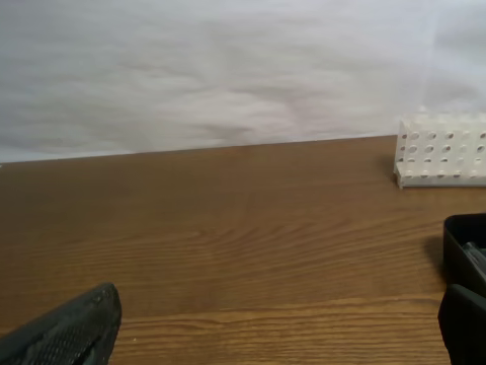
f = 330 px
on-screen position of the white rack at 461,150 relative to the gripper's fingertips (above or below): Above
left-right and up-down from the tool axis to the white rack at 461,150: Right 23 cm, then down 9 cm
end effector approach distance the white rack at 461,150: 37 cm
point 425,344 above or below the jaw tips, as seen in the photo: Below
